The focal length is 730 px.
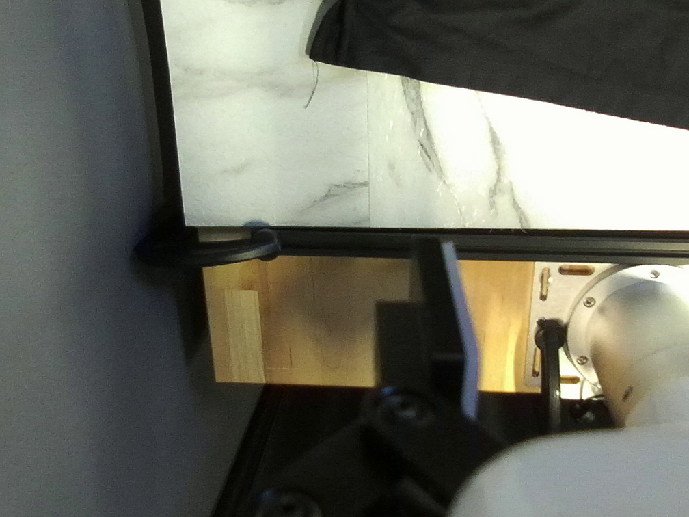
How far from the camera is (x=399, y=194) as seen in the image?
1.989 ft

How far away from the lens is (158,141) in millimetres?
622

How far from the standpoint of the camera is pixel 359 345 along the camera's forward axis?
2.216 feet

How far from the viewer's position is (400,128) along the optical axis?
0.58 meters

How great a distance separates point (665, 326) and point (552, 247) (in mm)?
118

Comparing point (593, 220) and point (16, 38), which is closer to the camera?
point (16, 38)

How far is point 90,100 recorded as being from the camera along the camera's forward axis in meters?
0.52

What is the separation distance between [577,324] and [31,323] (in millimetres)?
411

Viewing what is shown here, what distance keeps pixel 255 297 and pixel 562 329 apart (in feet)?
0.88

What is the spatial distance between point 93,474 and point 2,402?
0.456 feet

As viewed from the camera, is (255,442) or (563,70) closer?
(563,70)

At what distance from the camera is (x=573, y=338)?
0.62 m

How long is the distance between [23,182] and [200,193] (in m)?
0.19

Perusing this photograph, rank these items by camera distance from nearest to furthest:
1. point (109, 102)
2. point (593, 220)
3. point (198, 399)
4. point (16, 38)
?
1. point (16, 38)
2. point (109, 102)
3. point (593, 220)
4. point (198, 399)

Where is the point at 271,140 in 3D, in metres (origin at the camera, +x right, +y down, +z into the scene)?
(-0.058, -0.094, 0.600)

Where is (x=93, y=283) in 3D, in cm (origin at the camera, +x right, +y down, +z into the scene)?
(-18.0, 1.8, 53.8)

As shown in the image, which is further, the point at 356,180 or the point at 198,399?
the point at 198,399

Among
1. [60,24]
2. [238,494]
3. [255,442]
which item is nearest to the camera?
[60,24]

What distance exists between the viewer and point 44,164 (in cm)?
46.7

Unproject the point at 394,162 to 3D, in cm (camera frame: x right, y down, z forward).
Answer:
(4.0, -7.6, 59.7)

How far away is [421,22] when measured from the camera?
1.801 feet

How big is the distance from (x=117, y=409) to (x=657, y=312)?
1.344ft

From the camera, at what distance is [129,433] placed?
1.990 feet
